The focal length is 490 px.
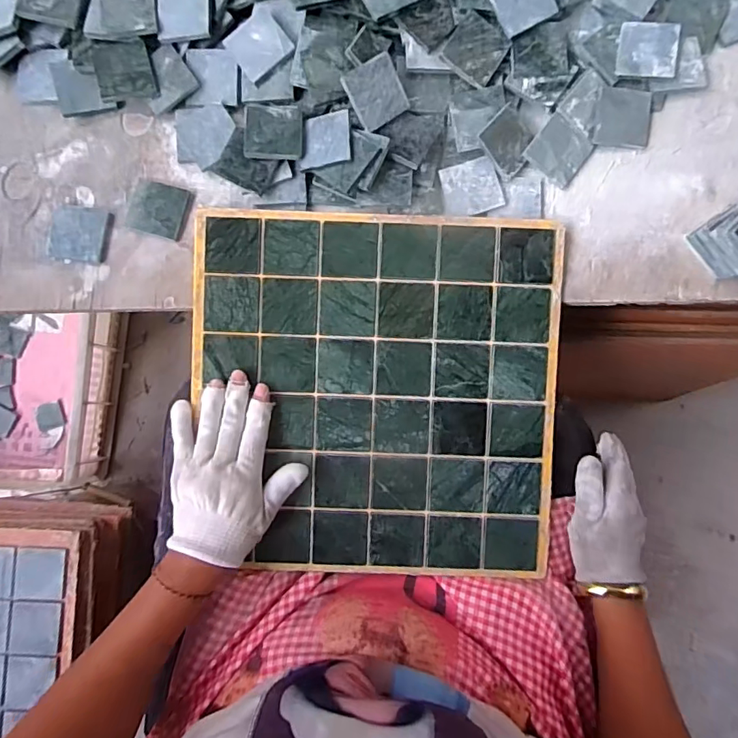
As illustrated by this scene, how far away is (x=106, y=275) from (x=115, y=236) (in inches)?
1.46

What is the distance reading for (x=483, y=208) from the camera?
1.456 feet

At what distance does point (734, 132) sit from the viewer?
0.450 metres

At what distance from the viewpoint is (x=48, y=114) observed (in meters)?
0.466

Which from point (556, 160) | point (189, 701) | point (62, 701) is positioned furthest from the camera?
point (556, 160)

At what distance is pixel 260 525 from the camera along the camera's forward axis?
42.0 centimetres

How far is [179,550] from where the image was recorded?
0.408 metres

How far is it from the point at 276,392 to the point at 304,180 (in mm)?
195

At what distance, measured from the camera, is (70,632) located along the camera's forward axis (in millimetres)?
487

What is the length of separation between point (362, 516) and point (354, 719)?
175 mm

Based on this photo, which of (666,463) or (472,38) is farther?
(666,463)

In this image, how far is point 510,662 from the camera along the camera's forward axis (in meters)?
0.417

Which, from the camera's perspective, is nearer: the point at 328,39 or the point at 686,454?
the point at 328,39

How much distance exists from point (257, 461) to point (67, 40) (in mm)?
424

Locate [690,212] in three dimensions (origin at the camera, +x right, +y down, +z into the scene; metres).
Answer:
(0.290, -0.142, 0.446)

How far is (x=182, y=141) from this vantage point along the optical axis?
0.463 meters

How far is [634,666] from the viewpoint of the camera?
0.399 meters

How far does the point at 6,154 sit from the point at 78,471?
51.5 centimetres

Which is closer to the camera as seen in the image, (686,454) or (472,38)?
(472,38)

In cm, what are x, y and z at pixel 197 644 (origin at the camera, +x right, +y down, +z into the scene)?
(-14.3, 23.1, 41.4)

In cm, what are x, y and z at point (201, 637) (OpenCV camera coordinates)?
(-14.0, 22.6, 41.5)

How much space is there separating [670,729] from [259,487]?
1.217ft

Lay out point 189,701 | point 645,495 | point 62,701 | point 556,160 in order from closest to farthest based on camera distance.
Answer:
point 62,701 → point 189,701 → point 556,160 → point 645,495
